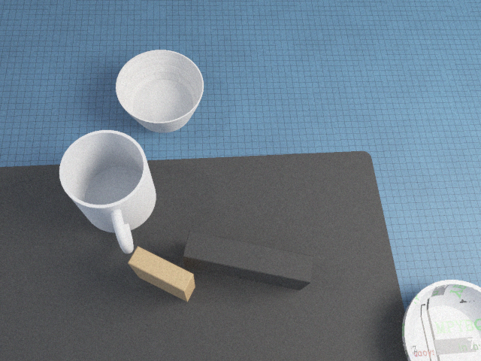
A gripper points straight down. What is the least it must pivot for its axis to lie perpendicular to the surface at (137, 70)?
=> 74 degrees
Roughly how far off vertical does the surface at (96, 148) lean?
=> 0 degrees
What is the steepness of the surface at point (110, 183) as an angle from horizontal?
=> 0 degrees
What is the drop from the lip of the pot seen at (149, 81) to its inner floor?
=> 4.2 cm
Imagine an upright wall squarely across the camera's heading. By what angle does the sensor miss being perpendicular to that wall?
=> 23 degrees
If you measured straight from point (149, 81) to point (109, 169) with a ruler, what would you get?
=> 12.8 cm
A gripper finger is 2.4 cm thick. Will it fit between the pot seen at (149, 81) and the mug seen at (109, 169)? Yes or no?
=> yes
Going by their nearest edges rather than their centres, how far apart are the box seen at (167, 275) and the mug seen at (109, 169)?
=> 1.1 cm
